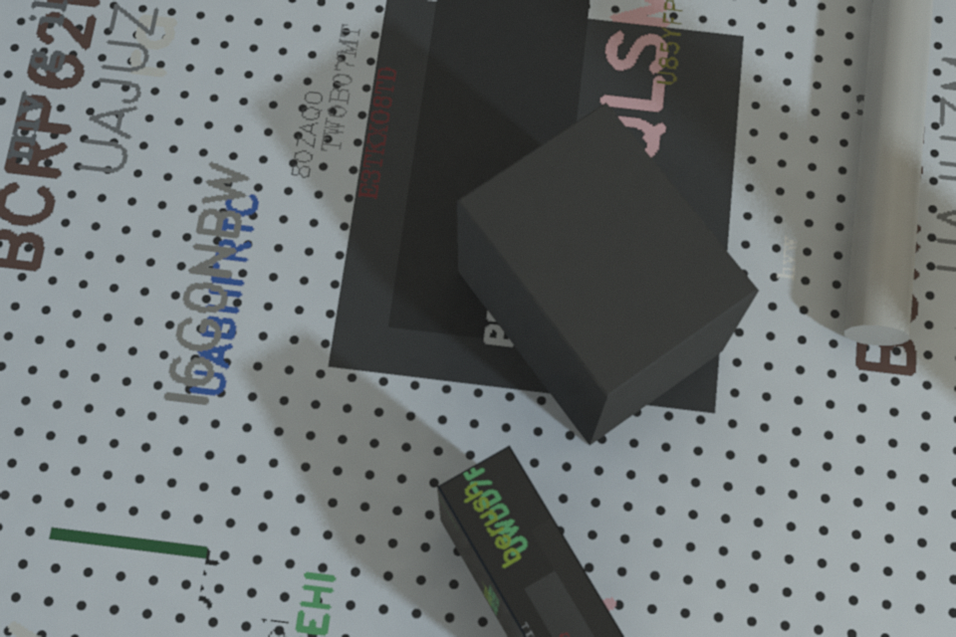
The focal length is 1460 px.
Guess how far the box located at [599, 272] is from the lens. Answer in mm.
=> 508 mm
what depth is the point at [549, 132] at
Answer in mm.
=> 609 mm
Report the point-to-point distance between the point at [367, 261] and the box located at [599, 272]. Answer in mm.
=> 121 mm
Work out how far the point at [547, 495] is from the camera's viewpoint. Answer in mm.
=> 563 mm
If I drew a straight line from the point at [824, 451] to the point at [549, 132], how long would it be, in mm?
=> 172 mm
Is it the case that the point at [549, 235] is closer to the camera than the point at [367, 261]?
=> Yep
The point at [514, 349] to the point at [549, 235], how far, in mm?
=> 81 mm
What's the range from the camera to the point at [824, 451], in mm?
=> 569 mm
